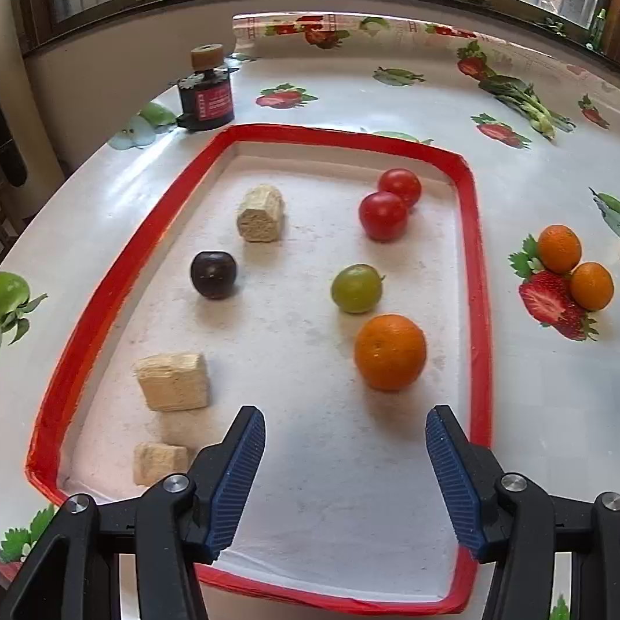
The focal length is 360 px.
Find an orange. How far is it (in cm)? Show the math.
Position in the image: (389, 352)
Endpoints: (390, 314), (390, 390)
Span in the image = 390 - 314 = 76 px
Actual span ≈ 3.5 cm
Depth = focal length * actual span / span in the image = 360 * 3.5 / 76 = 16.6 cm
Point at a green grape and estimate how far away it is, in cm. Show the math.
Position in the image: (357, 284)
Endpoints: (331, 288), (382, 288)
Span in the image = 382 - 331 = 51 px
Actual span ≈ 2.7 cm
Depth = focal length * actual span / span in the image = 360 * 2.7 / 51 = 19.1 cm
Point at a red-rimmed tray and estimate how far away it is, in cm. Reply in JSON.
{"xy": [119, 295], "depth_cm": 17.7}
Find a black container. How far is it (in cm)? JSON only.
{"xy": [205, 96], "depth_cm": 28.8}
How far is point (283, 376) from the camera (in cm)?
17.5
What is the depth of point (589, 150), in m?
0.39
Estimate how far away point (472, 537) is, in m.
0.07
